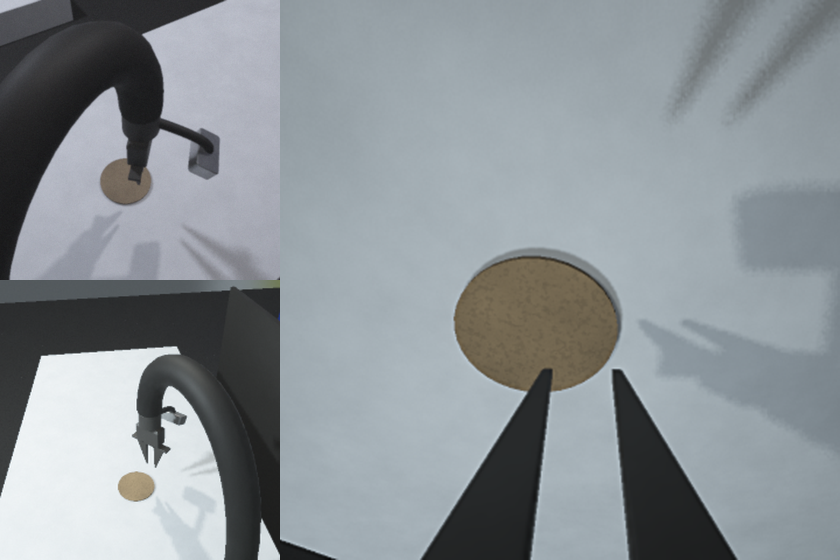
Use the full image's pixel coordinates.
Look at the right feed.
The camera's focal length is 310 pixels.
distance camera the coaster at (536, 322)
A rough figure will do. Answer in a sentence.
The coaster at (536, 322) sits 7 inches from the camera.
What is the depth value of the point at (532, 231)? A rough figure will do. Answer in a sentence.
The camera sees the point at (532, 231) at a depth of 6 inches.
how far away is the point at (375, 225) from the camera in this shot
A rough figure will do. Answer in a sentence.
In this image, the depth of the point at (375, 225) is roughly 7 inches.
